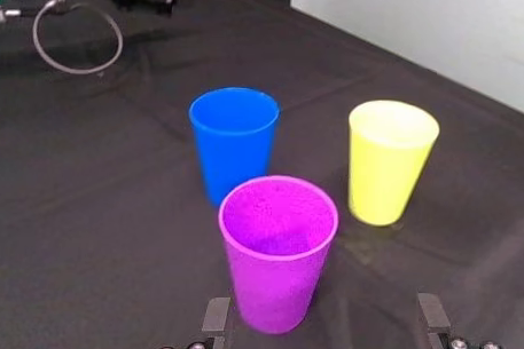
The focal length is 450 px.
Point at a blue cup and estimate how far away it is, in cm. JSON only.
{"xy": [233, 119], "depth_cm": 36.2}
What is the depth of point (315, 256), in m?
0.228
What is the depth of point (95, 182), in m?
0.376
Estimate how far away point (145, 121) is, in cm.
45.3
